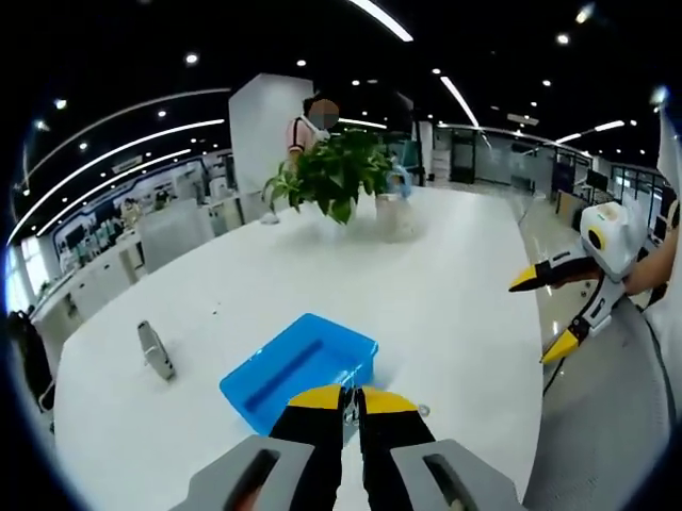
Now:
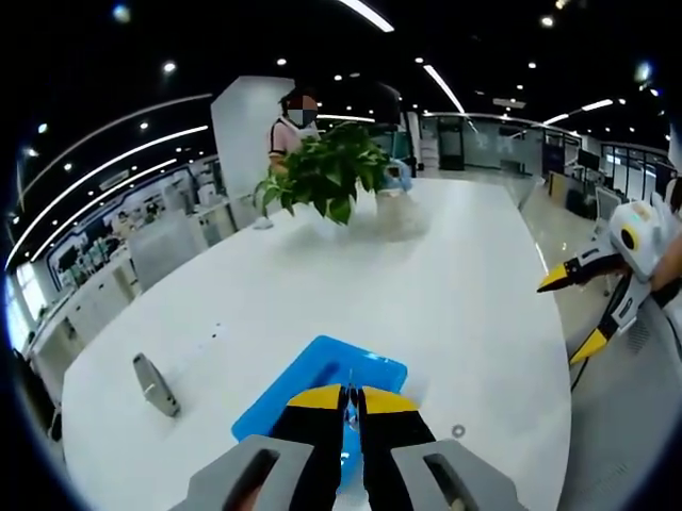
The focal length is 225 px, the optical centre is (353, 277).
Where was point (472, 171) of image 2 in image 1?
[482, 185]
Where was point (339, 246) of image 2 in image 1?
[339, 244]
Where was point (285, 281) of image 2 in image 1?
[284, 271]
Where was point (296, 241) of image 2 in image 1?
[300, 236]
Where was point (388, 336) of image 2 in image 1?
[371, 323]
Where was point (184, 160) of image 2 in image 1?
[198, 151]
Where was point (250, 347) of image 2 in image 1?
[247, 324]
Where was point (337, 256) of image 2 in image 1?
[335, 252]
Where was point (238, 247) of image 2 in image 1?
[244, 239]
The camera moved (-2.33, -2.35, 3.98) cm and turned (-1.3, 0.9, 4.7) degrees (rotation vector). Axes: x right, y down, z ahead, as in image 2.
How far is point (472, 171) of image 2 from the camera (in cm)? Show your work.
In image 1: (482, 185)
Lens distortion: too large to triangulate
Depth by eye ≈ 478.7 cm
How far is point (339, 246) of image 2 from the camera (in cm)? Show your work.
In image 1: (339, 244)
Lens distortion: small
Corrected for the turn = (339, 244) rotated by (1.3, -0.9, -4.7) degrees = (333, 240)
Parallax in x = 333 − 339 = -6 px, too small to triangulate
Depth by eye ≈ 62.2 cm
